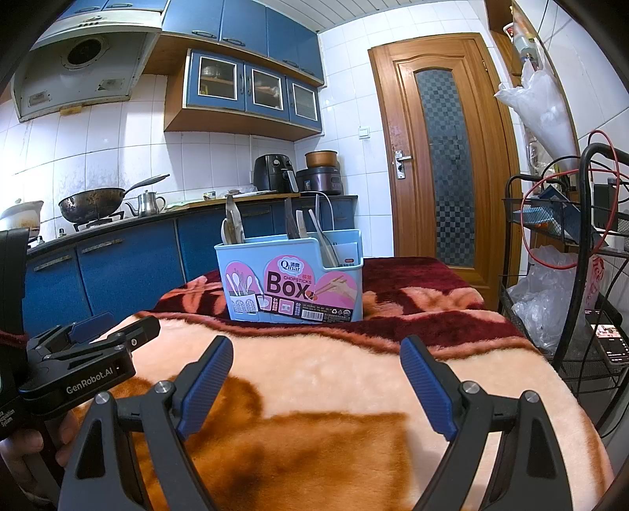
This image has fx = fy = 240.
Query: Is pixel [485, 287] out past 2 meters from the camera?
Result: no
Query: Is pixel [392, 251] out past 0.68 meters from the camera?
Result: yes
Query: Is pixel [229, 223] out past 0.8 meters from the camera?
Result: no
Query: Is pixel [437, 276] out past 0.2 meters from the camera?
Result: yes
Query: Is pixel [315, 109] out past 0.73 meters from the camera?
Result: yes
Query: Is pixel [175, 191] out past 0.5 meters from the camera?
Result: yes
